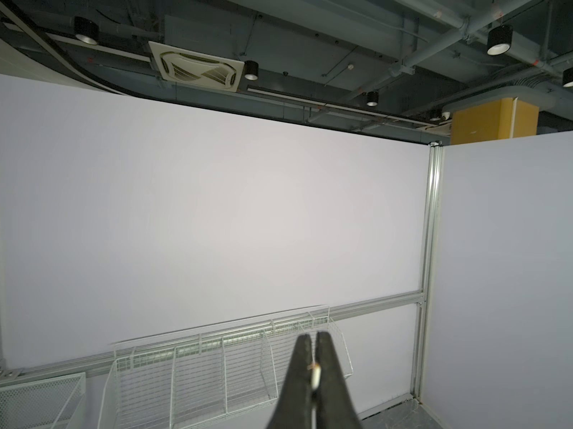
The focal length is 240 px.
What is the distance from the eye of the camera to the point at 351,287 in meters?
0.821

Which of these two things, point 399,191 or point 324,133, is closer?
point 324,133

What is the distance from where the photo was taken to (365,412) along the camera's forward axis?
88.3 centimetres

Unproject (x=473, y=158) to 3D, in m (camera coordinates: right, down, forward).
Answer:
(0.636, -0.179, 0.759)

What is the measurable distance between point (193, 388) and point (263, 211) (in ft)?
1.563

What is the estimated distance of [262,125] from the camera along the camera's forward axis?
26.34 inches

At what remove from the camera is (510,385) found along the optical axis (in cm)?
66.2

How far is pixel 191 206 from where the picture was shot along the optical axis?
2.073 feet

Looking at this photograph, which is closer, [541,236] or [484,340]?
[541,236]

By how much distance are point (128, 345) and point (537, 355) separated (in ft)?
3.479

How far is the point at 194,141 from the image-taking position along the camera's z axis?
2.031 ft

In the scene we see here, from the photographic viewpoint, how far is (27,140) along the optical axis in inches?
20.73

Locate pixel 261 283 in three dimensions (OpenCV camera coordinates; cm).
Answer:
(-6.8, 18.6, 71.4)

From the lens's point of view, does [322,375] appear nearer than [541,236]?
Yes

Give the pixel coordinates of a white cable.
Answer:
(314, 374)

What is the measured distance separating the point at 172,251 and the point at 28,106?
0.377 metres

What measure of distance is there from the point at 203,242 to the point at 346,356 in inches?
23.88

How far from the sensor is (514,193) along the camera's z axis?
2.134 feet
